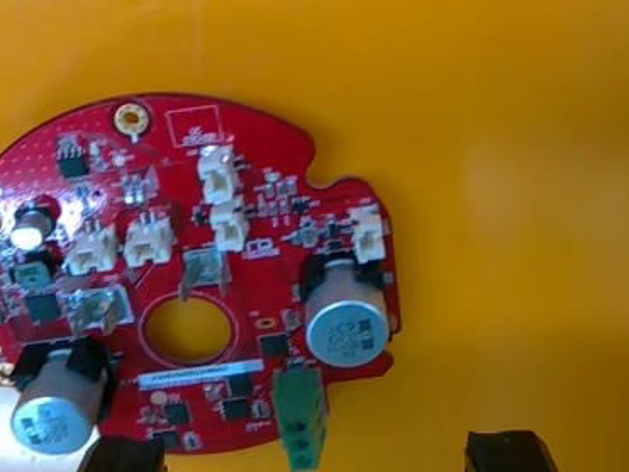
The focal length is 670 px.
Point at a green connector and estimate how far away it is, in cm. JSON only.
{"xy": [299, 403], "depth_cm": 14.4}
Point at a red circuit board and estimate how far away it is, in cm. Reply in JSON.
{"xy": [260, 289], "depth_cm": 14.1}
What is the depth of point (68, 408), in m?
0.130
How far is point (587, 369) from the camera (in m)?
0.160
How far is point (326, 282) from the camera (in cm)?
13.1
